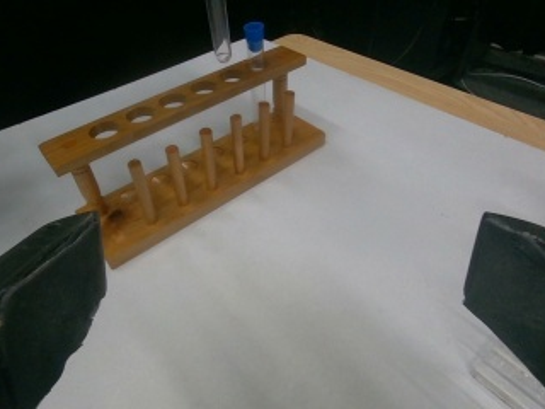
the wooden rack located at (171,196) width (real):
10.4cm
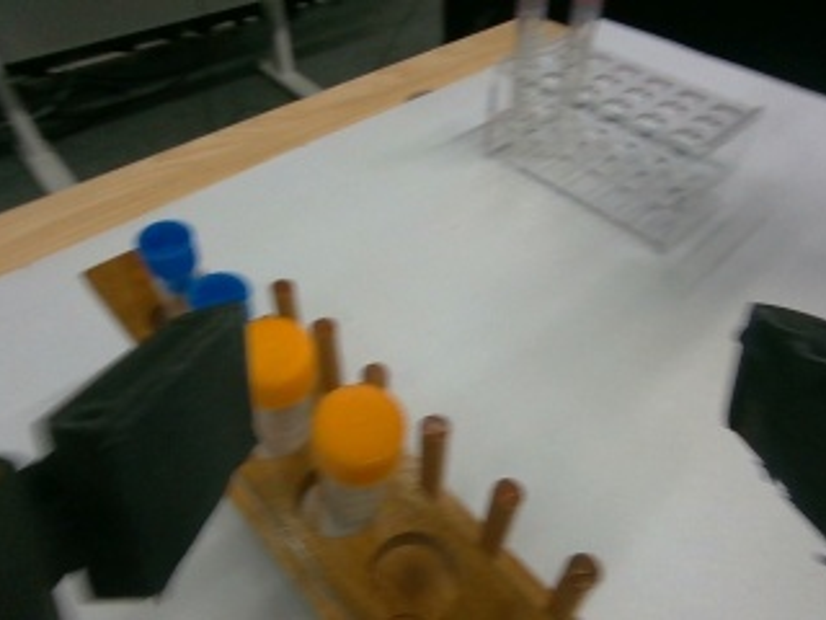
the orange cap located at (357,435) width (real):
2.0cm
